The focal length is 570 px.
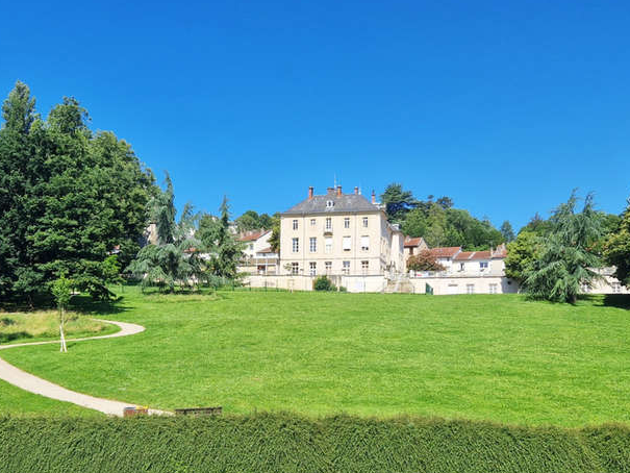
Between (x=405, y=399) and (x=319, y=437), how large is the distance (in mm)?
9793

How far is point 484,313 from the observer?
53157 millimetres

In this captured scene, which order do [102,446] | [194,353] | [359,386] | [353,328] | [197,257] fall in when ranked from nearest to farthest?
[102,446]
[359,386]
[194,353]
[353,328]
[197,257]

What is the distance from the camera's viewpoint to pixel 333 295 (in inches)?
2680

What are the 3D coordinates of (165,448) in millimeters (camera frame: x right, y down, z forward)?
(-4845, 6839, 17404)

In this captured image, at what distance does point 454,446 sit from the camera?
17.7 meters

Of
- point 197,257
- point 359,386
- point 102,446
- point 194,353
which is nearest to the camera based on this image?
point 102,446

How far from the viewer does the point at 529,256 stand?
3210 inches

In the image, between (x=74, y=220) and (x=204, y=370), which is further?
(x=74, y=220)

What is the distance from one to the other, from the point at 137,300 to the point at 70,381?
30490mm

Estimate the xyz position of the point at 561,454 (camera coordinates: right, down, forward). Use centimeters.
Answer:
(772, 689, 1765)

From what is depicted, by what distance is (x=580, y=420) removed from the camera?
939 inches

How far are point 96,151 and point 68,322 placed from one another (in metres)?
34.3

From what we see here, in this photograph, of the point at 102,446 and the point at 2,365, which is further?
the point at 2,365

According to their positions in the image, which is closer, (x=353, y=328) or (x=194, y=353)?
(x=194, y=353)

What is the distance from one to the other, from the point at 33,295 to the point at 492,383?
44298mm

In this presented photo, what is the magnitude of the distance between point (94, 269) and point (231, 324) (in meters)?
13.8

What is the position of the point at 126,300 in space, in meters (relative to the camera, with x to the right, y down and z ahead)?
(-19.88, 6.82, 58.28)

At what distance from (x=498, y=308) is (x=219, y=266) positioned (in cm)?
3037

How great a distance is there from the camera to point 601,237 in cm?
6089

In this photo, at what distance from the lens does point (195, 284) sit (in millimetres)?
62492

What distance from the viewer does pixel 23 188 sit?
4999 centimetres

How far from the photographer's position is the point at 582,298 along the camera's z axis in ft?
214
